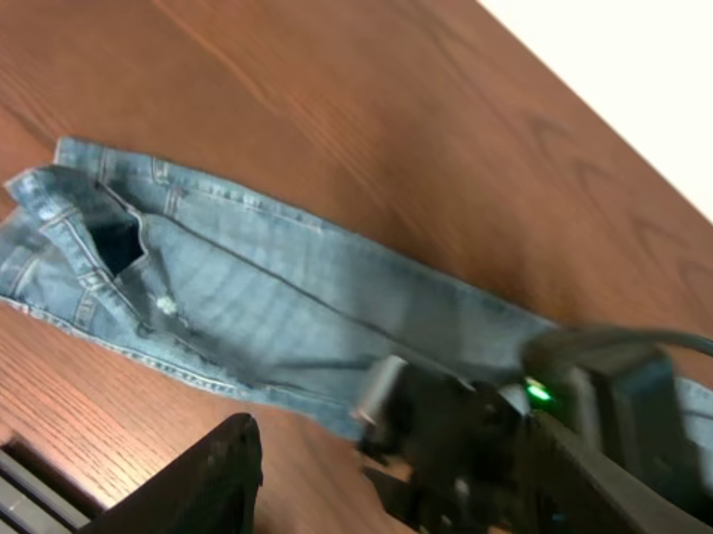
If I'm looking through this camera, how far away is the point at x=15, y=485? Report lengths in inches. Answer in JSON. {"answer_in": 15.2}
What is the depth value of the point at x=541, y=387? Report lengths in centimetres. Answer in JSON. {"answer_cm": 22.7}
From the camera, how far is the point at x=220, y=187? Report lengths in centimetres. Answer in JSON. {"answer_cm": 50.4}
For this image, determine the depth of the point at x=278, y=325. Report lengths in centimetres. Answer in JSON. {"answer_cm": 48.0}
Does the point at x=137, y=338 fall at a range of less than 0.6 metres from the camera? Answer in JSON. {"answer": true}
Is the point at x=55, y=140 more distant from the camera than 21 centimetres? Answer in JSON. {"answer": true}
